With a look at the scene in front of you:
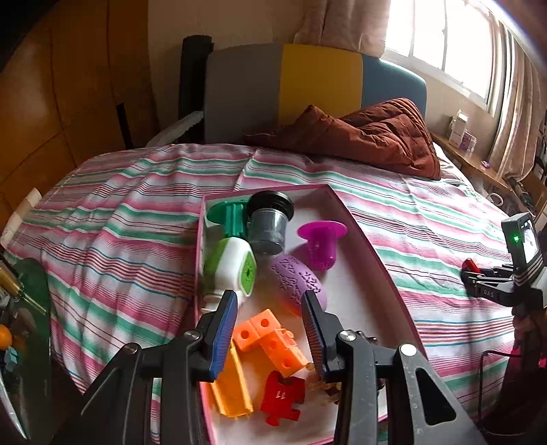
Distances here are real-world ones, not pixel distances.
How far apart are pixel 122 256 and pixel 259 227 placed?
199 millimetres

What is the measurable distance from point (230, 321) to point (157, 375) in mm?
48

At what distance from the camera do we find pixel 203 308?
159 mm

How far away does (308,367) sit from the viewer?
5.37 inches

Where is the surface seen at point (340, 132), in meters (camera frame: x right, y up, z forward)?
(0.147, 0.219, 0.379)

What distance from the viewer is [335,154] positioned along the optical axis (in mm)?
421

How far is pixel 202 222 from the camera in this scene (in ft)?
0.812

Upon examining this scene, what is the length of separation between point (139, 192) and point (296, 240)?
0.305 m

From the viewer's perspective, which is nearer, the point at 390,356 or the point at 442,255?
the point at 390,356

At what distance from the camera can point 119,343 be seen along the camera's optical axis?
156 millimetres

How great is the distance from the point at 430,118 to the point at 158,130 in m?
1.815

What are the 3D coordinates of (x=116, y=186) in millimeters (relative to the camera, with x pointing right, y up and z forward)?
(-343, 118, 370)

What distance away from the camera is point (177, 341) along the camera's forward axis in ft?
0.230

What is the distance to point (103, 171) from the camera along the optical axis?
44.2 centimetres

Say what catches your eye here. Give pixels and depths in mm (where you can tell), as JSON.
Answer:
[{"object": "pink tray", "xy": [354, 271], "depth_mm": 226}, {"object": "magenta cup", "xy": [321, 243], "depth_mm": 216}, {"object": "brown quilt", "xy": [376, 137], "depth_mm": 396}, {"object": "dark jar", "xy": [268, 226], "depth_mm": 218}, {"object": "glass side table", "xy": [27, 325]}]

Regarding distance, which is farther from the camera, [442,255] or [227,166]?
[227,166]

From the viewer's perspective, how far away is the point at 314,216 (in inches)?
11.46

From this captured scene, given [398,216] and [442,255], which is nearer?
[442,255]
